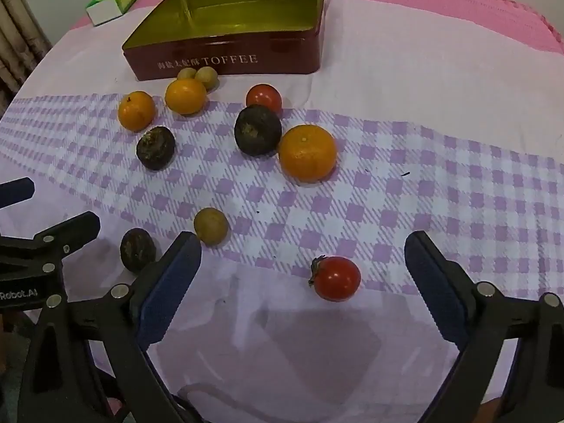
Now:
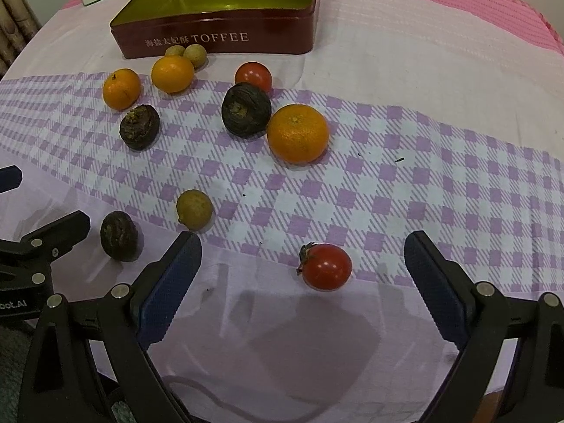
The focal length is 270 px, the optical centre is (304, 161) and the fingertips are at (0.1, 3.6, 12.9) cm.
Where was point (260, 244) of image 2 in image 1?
[274, 258]
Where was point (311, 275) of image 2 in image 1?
[322, 286]
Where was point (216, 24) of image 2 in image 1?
[225, 46]
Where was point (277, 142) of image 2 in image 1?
[287, 161]
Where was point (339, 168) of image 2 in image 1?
[347, 183]
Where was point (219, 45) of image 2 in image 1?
[230, 67]
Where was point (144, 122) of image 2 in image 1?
[160, 144]
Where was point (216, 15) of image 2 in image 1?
[225, 39]
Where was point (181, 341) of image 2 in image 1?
[197, 350]
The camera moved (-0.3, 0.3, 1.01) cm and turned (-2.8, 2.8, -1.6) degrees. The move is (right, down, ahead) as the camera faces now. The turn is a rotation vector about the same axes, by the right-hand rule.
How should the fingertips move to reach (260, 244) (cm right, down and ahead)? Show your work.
Same point in image 1: (274, 258)
Lens distortion: small
Without the rotation = (274, 258) rotated by (2.8, -2.8, 1.6) degrees = (259, 243)
Disparity in x = 259 - 260 = -1 px, too small to triangulate
Estimated depth ~ 16.9 cm
Right of the camera ~ -2.9 cm
Down from the camera ~ 5.5 cm
Offset = (right, down, depth) - fingertips = (-2.9, 5.5, 16.9) - (0.1, 3.6, 12.9) = (-3.0, 1.9, 4.0) cm
Between the fingers? no
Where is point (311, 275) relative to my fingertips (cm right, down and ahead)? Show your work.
Same point in image 1: (322, 286)
Lens distortion: small
Without the rotation = (322, 286) rotated by (2.8, -2.8, 1.6) degrees = (305, 270)
Disparity in x = 305 - 311 = -6 px, too small to triangulate
Estimated depth ~ 14.5 cm
Right of the camera ~ 0.4 cm
Down from the camera ~ 6.6 cm
Offset = (right, down, depth) - fingertips = (0.4, 6.6, 14.5) - (0.1, 3.6, 12.9) = (0.3, 3.0, 1.6) cm
Between the fingers? no
